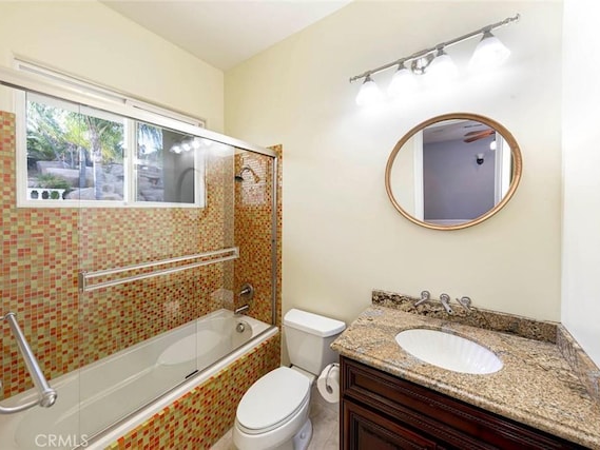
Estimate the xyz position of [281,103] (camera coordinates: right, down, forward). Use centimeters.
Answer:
(-16, -98, 198)

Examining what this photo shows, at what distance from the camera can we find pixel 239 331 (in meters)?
2.02

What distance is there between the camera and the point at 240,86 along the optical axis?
7.39ft

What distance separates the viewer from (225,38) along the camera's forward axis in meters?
1.92

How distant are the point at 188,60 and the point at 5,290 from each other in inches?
79.7

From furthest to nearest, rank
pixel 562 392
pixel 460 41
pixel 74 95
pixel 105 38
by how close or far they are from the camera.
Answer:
pixel 105 38, pixel 460 41, pixel 74 95, pixel 562 392

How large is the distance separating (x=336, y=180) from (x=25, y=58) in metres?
1.93

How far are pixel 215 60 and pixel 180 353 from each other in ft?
8.08

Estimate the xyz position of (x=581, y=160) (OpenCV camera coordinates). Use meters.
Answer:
(1.03, -0.24, 0.95)

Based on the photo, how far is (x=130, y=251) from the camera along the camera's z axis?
170 centimetres

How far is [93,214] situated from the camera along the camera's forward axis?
1.52 metres

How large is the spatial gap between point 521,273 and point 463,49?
45.6 inches

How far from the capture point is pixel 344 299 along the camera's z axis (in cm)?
169

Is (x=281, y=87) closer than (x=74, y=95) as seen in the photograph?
No

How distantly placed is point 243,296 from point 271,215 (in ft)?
2.57

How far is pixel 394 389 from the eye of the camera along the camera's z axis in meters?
0.98

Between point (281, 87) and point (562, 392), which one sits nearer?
point (562, 392)

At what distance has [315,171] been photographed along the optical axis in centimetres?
181

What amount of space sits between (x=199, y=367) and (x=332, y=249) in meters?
1.18

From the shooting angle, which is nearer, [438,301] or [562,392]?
[562,392]

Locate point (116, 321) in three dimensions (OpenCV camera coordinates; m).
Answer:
(-1.25, 0.66, 1.63)

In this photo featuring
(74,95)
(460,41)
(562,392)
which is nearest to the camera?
(562,392)

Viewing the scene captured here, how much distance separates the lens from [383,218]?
1541mm
